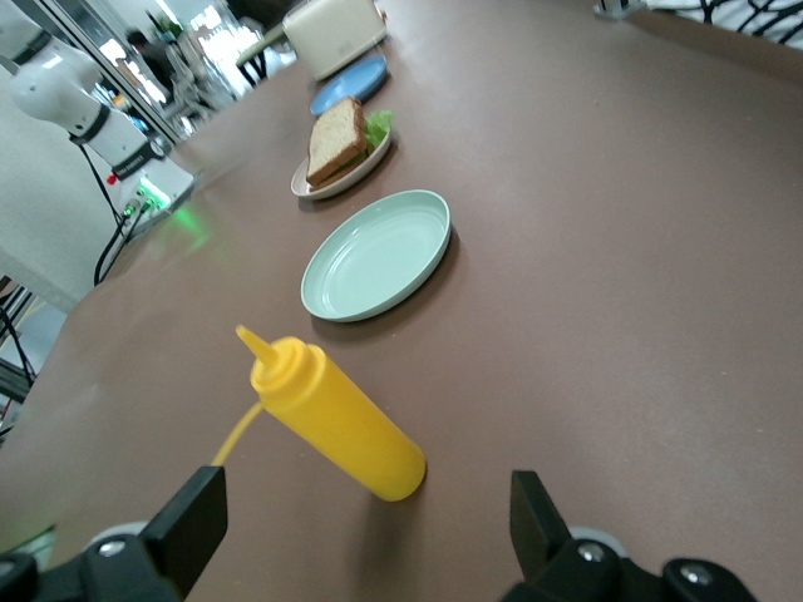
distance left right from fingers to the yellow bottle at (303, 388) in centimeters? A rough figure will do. Left: 5 cm.
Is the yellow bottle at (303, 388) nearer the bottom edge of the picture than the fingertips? No.
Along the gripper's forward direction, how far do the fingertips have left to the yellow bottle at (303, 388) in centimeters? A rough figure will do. About 11 cm.
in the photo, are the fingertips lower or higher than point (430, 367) Lower.
